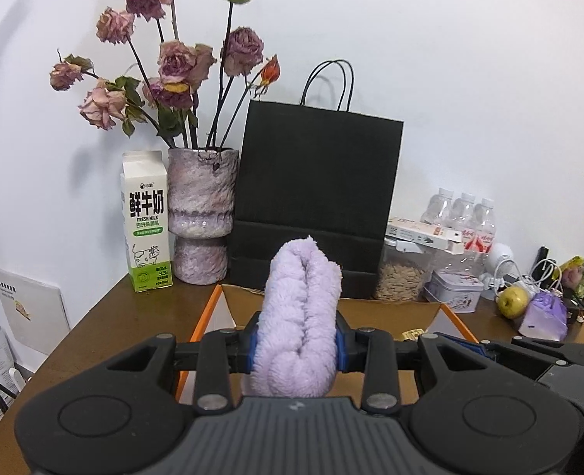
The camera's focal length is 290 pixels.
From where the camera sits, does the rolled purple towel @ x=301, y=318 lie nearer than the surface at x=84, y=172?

yes

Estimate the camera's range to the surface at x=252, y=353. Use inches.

Around 4.1 in.

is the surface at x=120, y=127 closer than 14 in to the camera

no

